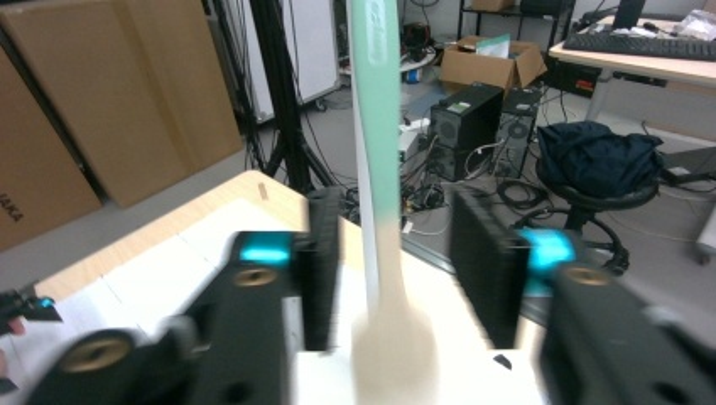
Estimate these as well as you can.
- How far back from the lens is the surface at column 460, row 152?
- Around 1.684 meters
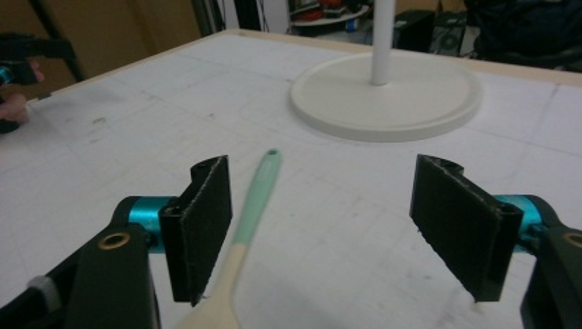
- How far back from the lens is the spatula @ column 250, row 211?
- Around 0.222 meters
